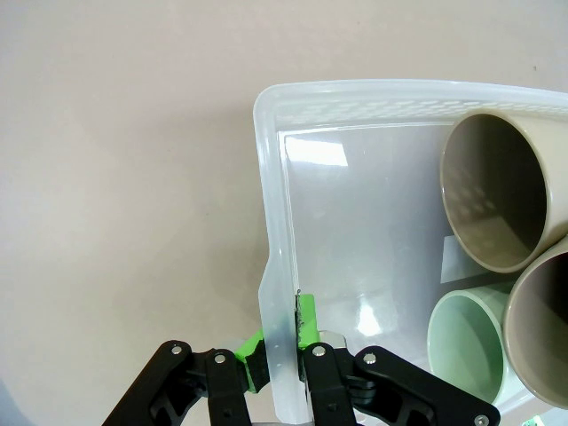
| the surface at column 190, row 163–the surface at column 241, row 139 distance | 4 cm. |
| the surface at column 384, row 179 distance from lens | 19 cm. |
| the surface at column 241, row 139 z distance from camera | 21 cm. |
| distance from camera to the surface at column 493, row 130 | 14 cm. |
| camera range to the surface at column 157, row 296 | 24 cm. |
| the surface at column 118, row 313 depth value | 25 cm. |
